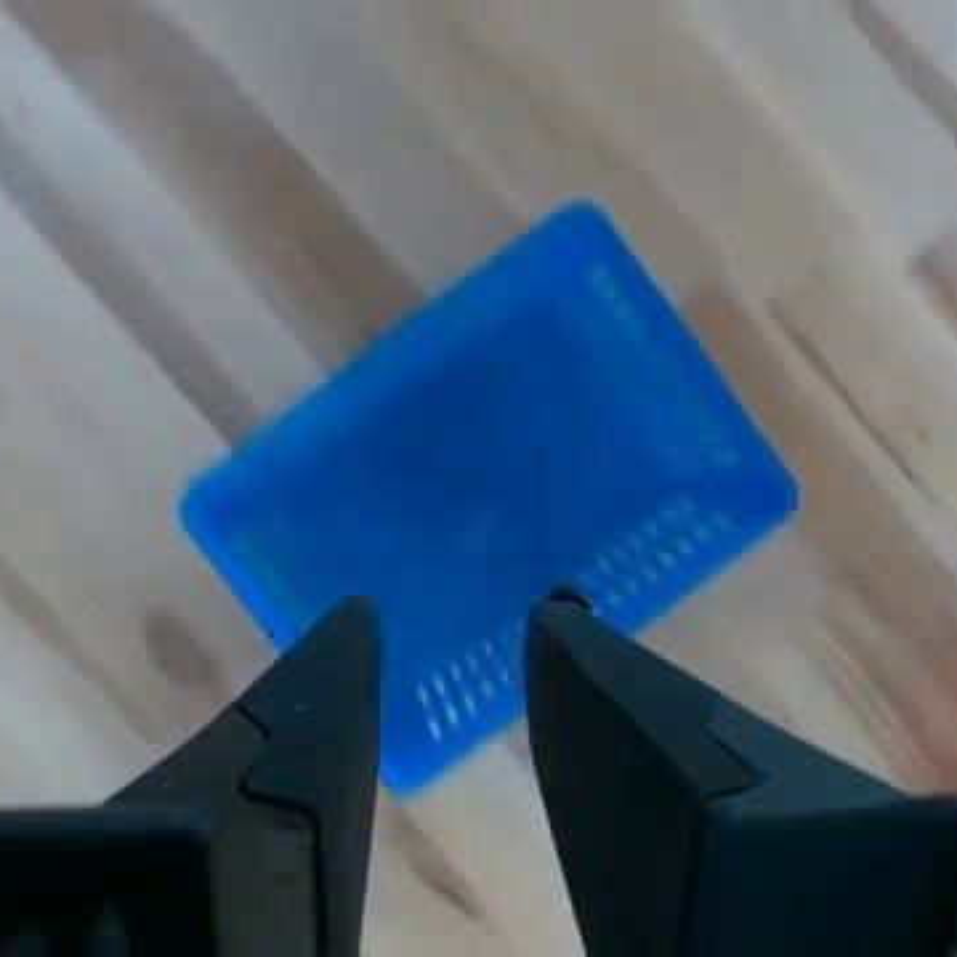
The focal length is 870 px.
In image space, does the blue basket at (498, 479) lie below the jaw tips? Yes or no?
no
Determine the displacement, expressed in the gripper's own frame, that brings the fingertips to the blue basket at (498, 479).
36 millimeters right, then 52 millimeters down, then 196 millimeters forward
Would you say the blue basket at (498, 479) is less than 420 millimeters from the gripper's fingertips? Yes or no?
yes
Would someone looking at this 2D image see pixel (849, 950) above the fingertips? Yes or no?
no
